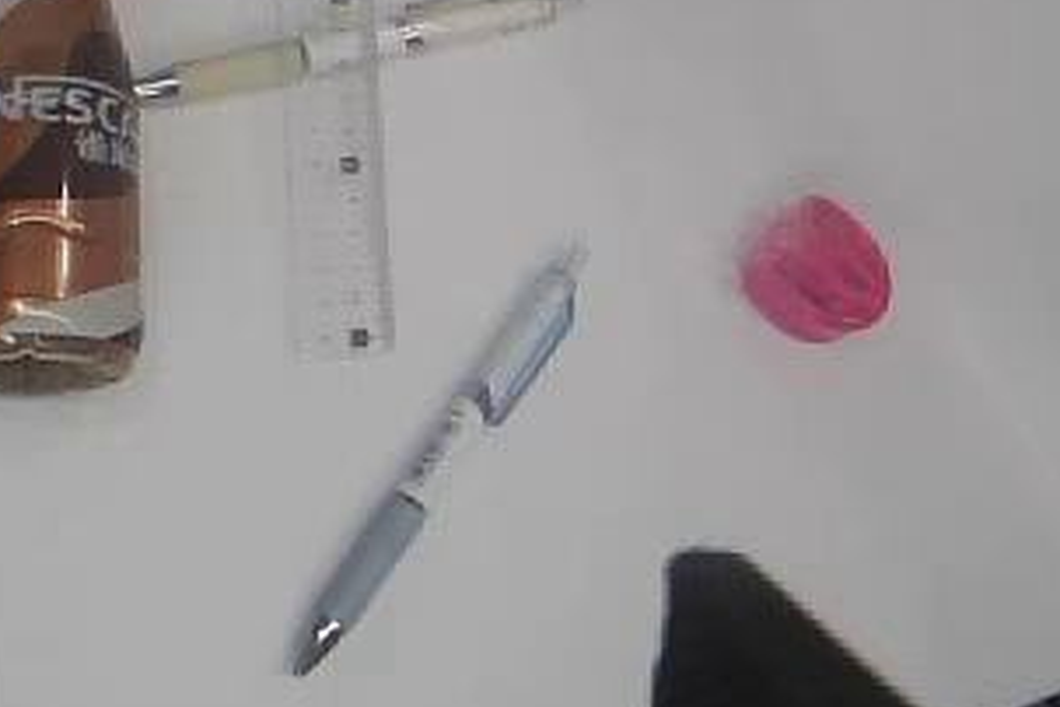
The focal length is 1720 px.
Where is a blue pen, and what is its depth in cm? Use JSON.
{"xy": [543, 316], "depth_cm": 49.0}
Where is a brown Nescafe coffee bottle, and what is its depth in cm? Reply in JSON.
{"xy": [29, 222], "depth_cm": 40.9}
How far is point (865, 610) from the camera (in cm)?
49.8
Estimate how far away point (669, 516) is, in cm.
49.1
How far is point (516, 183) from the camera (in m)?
0.51
